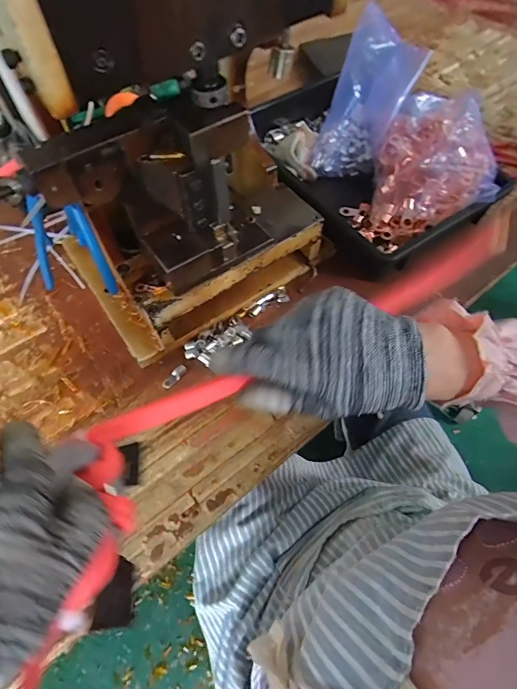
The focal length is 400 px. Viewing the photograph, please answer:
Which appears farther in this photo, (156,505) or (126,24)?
(156,505)

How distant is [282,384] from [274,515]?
0.300 meters

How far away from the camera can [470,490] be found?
1.808 feet

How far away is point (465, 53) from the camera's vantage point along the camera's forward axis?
0.866m

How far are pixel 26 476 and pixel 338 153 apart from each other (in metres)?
0.637

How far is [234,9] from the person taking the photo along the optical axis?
276 mm

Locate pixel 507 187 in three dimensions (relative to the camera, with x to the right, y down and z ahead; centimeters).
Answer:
(32.8, -20.8, 52.3)

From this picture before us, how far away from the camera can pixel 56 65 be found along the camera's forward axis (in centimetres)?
22.5

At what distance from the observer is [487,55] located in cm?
84.9

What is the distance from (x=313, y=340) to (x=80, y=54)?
0.711ft

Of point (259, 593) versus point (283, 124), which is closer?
point (259, 593)

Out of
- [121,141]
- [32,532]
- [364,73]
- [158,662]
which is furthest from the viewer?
[158,662]

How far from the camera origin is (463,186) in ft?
1.797

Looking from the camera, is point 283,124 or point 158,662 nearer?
point 283,124

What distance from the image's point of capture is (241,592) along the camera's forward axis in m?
0.440

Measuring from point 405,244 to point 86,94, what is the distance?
44.6 cm

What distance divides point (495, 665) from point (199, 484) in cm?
29.1

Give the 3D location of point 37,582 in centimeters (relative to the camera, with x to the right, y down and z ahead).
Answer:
(-8.2, 8.8, 14.7)

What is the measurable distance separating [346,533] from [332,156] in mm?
545

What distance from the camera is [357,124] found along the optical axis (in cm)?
64.5

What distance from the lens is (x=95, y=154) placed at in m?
0.306

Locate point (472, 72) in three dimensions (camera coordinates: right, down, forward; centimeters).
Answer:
(43.3, -54.8, 79.9)

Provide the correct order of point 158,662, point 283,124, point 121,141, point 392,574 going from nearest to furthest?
point 392,574 → point 121,141 → point 283,124 → point 158,662
